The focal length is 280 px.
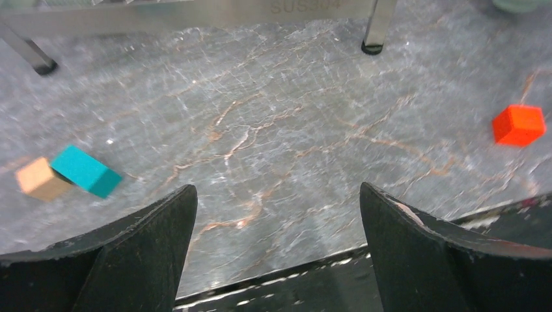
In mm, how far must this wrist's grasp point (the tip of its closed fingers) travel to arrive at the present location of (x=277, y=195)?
95

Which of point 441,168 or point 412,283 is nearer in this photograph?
point 412,283

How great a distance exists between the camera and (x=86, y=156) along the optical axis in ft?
0.802

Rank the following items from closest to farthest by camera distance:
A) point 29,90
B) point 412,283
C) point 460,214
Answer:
point 412,283 → point 460,214 → point 29,90

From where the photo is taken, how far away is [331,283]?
0.686 feet

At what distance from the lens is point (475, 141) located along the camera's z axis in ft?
0.838

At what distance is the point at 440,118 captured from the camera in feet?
0.882

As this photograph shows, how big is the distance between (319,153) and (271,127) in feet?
0.177

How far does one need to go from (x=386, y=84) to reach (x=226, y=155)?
17.9 cm

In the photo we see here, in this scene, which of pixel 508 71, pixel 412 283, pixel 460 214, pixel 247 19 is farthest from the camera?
pixel 508 71

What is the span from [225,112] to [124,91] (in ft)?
0.400

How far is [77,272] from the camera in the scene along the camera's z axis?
0.203 feet

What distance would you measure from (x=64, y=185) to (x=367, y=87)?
0.998 ft

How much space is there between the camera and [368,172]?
0.248m

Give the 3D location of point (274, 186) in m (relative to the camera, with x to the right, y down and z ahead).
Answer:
(-0.005, 0.026, 0.247)

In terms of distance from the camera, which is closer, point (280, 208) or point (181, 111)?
point (280, 208)

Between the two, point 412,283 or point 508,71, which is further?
point 508,71

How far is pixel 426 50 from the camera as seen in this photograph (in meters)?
0.309

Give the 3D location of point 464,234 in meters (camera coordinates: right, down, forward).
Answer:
(0.056, 0.024, 0.085)

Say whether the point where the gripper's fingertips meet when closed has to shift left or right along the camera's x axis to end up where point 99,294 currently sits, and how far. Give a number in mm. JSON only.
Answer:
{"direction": "left", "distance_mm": 43}

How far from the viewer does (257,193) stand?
9.66 inches

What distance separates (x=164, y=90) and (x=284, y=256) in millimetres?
217

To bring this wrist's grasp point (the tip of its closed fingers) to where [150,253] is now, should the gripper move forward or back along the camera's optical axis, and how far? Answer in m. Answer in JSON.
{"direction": "back", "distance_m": 0.053}

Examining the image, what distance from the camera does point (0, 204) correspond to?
0.839ft

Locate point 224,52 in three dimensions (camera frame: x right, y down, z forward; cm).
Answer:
(-6.5, -12.1, 32.6)

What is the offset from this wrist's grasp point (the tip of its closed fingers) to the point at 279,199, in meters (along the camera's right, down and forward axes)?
(0.001, 0.018, 0.092)

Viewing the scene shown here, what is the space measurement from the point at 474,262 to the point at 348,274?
0.164 m
